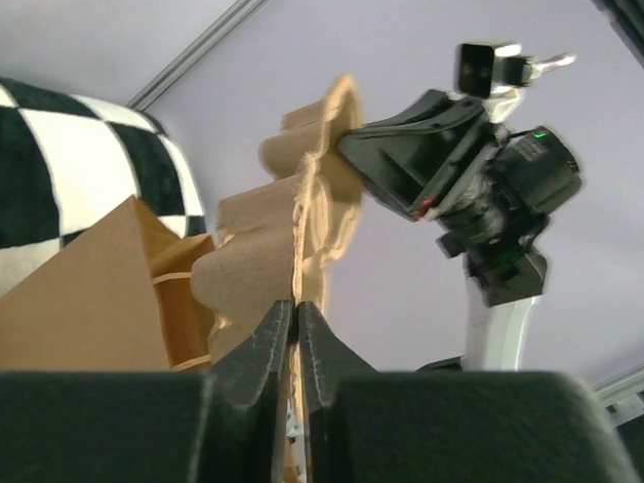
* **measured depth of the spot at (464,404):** 3.3 cm
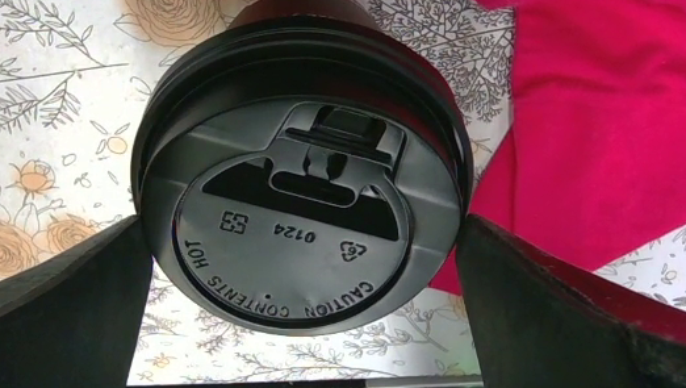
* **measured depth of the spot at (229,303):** 15.4 cm
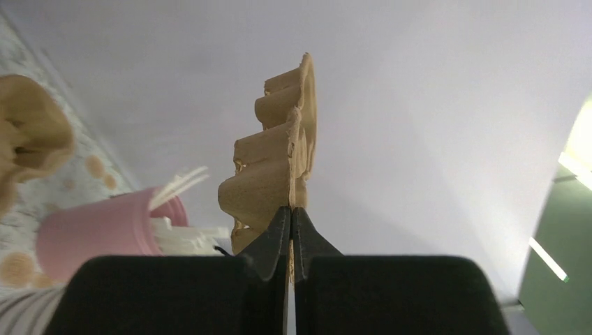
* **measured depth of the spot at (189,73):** 49.5 cm
